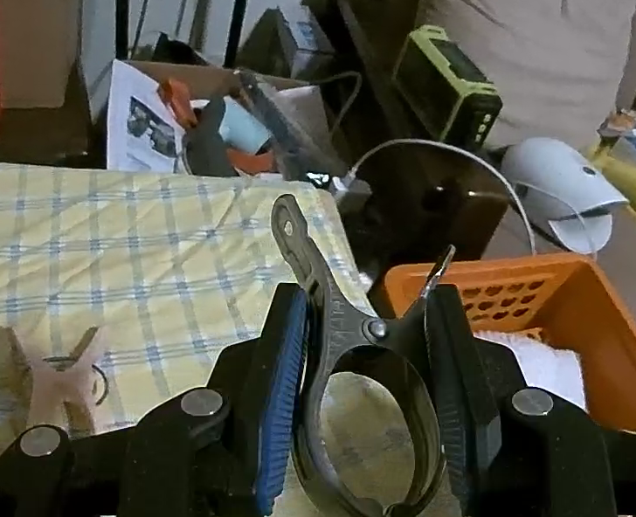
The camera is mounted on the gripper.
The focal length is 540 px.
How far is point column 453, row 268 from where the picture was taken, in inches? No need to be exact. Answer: Point column 453, row 268 sits about 18 inches away.
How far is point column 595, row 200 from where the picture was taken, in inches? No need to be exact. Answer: Point column 595, row 200 sits about 29 inches away.
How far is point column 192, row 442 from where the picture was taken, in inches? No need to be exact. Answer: Point column 192, row 442 sits about 3 inches away.
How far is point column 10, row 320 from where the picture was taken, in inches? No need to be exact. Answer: Point column 10, row 320 sits about 12 inches away.
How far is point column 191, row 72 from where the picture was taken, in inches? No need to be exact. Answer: Point column 191, row 72 sits about 31 inches away.
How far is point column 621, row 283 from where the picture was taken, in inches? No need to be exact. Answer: Point column 621, row 283 sits about 31 inches away.
